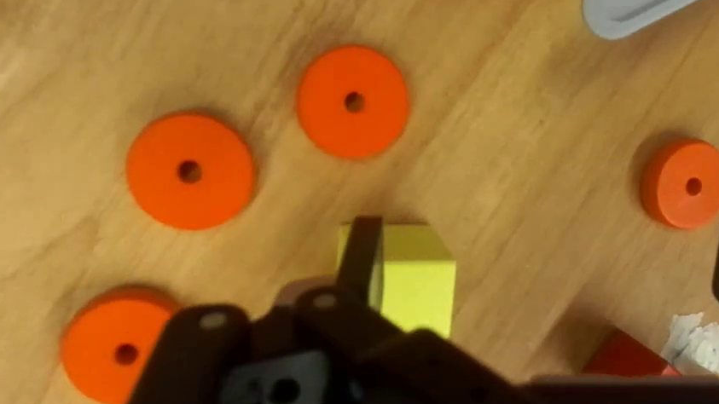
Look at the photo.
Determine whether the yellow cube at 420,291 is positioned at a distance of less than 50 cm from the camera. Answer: yes
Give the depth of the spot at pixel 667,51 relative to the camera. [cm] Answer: 23.4 cm from the camera.
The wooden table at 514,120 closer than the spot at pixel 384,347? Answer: no
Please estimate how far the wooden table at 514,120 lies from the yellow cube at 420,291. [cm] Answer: Just about 7.5 cm.
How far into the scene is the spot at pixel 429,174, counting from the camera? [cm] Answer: I'd estimate 22.4 cm.
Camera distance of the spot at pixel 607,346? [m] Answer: 0.253 m from the camera.
